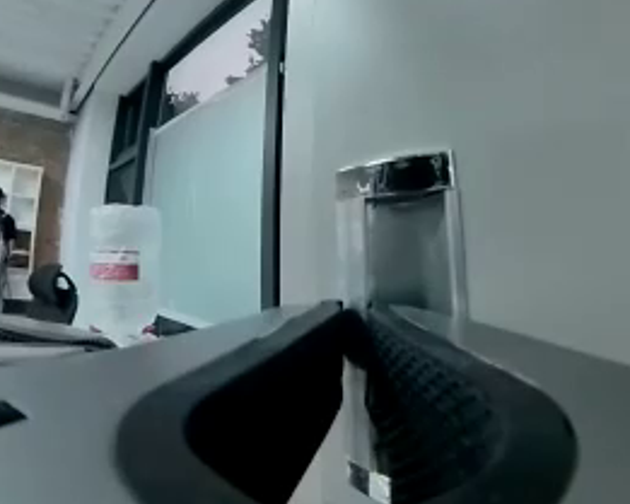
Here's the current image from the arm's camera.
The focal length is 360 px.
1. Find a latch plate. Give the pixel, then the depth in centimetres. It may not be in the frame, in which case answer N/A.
(399, 223), 11 cm
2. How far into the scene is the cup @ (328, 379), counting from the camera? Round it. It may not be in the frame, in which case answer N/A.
N/A
